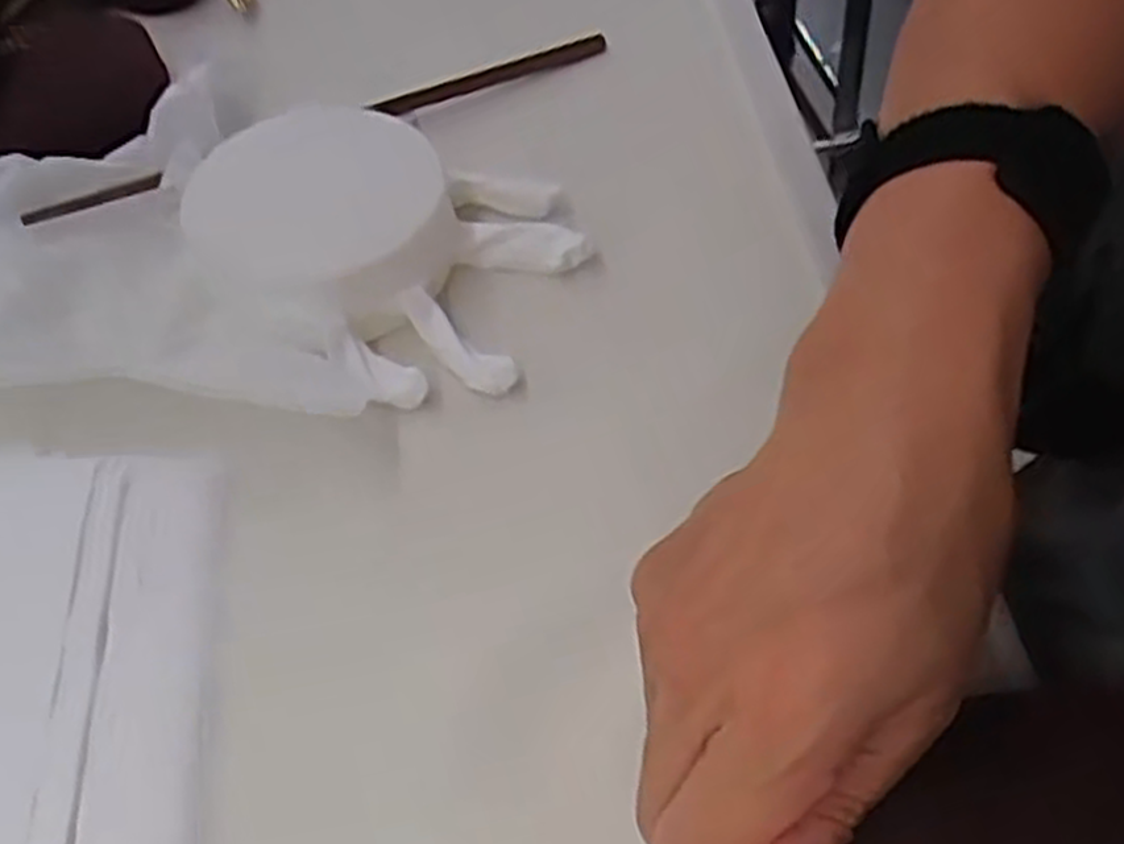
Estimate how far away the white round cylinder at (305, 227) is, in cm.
37.0
